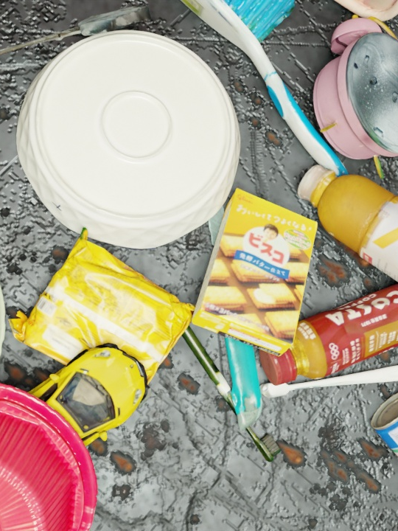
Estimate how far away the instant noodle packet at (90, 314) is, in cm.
58.6
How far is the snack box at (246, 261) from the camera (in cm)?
61.4
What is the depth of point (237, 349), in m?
0.626
